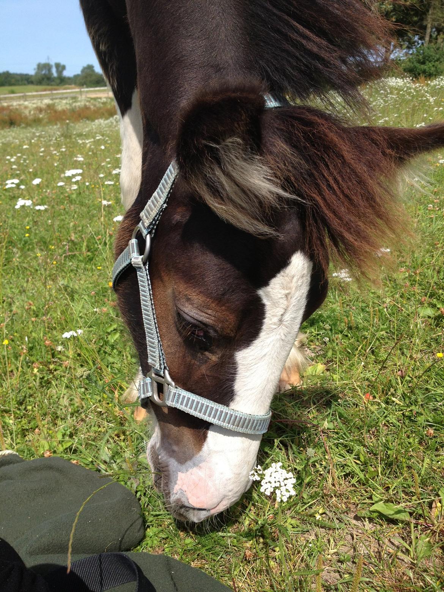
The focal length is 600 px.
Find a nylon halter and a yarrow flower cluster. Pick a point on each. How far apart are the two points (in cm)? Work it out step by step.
Nylon halter: pixel (153, 329), depth: about 70.4 cm
Yarrow flower cluster: pixel (274, 481), depth: about 75.2 cm
Offset in the image plane: about 24.3 cm
Depth offset = 75.2 - 70.4 = 4.8 cm
Distance = sqrt(offset in the image plane^2 + depth offset^2) = sqrt(24.3^2 + 4.8^2) = 24.8 cm
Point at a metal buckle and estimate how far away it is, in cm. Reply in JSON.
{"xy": [162, 381], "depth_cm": 70.3}
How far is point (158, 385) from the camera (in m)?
0.722
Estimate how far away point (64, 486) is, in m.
0.822
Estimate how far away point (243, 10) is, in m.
0.718
